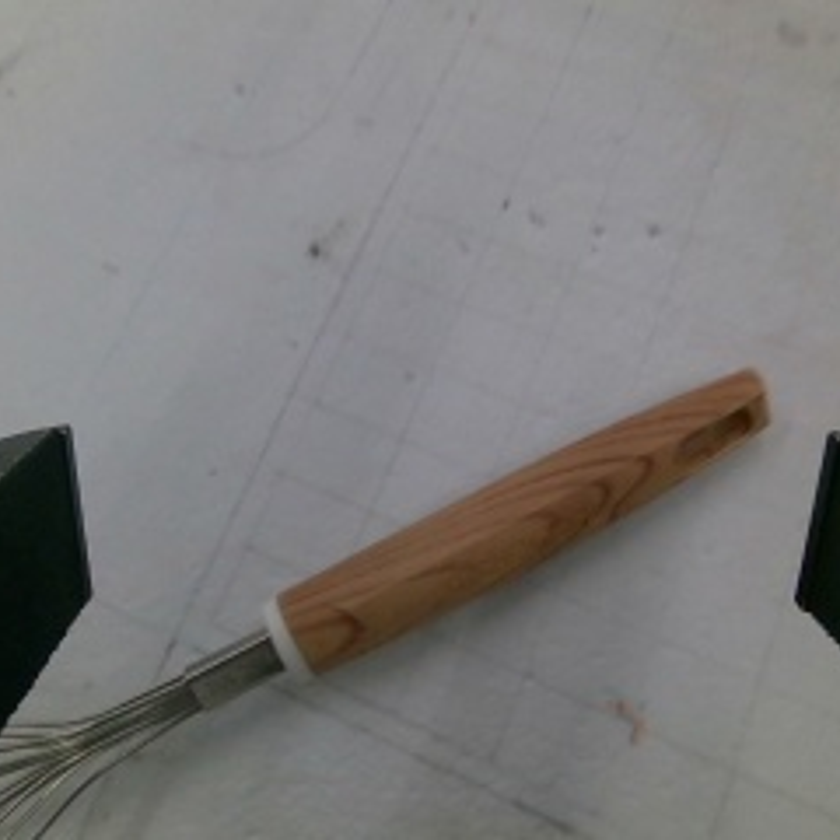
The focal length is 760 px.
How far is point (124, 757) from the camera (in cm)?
16.8
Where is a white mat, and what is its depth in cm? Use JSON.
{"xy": [152, 211], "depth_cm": 20.9}
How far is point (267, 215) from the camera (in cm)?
20.6
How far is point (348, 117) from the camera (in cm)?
21.4
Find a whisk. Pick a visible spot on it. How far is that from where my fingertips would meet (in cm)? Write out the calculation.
Where the fingertips would meet: at (432, 470), depth ≈ 11.4 cm
Whisk: at (502, 533), depth ≈ 16.0 cm
Ahead = object depth − fingertip depth = 16.0 − 11.4 = 4.6 cm
Right of the fingertips ≈ 1.9 cm
Down from the fingertips ≈ 1.6 cm
Distance = √(ahead² + right² + down²) = √(4.6² + 1.9² + 1.6²) = 5.2 cm
